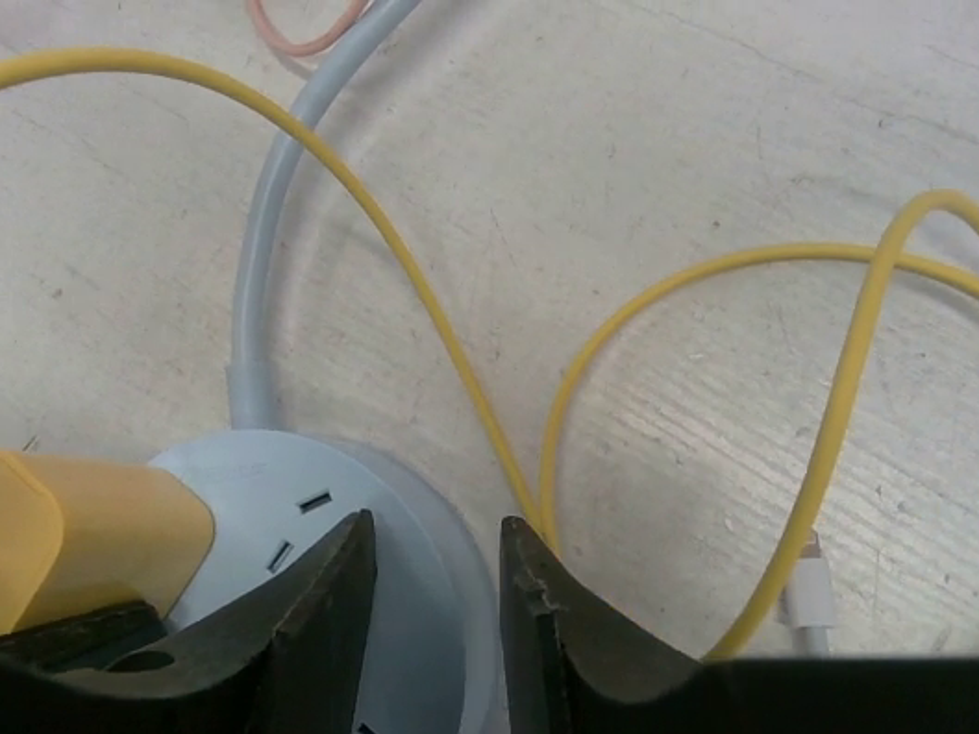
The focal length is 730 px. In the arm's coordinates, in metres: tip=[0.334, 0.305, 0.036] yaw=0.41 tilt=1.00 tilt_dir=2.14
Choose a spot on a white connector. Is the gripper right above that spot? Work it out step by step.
White connector: at (809, 609)
Where the gripper would land: (436, 535)
Offset right in the picture: about 0.074 m
Offset up in the picture: about -0.015 m
Picture right, in the arm's axes = (cos(yaw), sin(yaw)) = (cos(0.41), sin(0.41)) = (0.917, 0.399)
Picture up, in the arm's axes = (-sin(yaw), cos(yaw)) = (-0.399, 0.917)
Move = offset right * picture right + offset up * picture up = 0.074 * (0.917, 0.399) + (-0.015) * (-0.399, 0.917) = (0.074, 0.016) m
Goal = tip + move = (0.334, 0.305) + (0.074, 0.016) = (0.408, 0.321) m
Length of the move = sqrt(0.074^2 + 0.016^2) = 0.076 m
Lined up (within 0.02 m)? 0.076 >= 0.02, so no
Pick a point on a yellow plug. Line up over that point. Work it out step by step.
Yellow plug: at (73, 537)
Where the gripper would land: (436, 535)
Offset right in the picture: about -0.050 m
Offset up in the picture: about 0.000 m
Picture right, in the arm's axes = (cos(yaw), sin(yaw)) = (cos(0.41), sin(0.41)) = (0.917, 0.399)
Picture up, in the arm's axes = (-sin(yaw), cos(yaw)) = (-0.399, 0.917)
Move = offset right * picture right + offset up * picture up = -0.050 * (0.917, 0.399) + 0.000 * (-0.399, 0.917) = (-0.046, -0.020) m
Goal = tip + move = (0.334, 0.305) + (-0.046, -0.020) = (0.288, 0.285) m
Length of the move = sqrt((-0.046)^2 + (-0.020)^2) = 0.050 m
Lined up already (within 0.02 m)? 0.050 >= 0.02, so no
